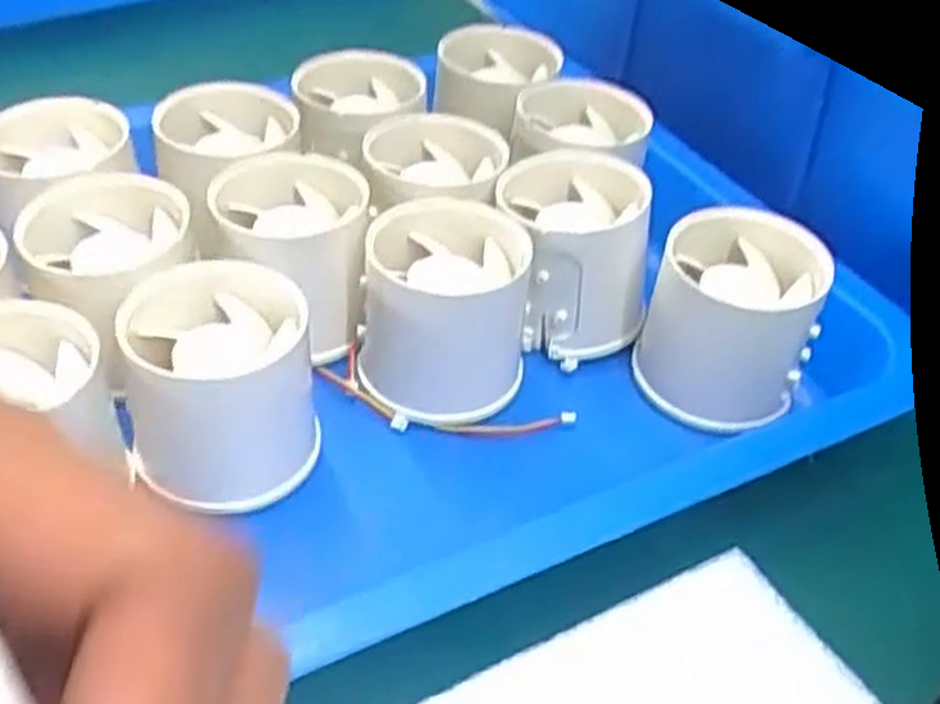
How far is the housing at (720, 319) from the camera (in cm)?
32.9
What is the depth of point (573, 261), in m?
0.32
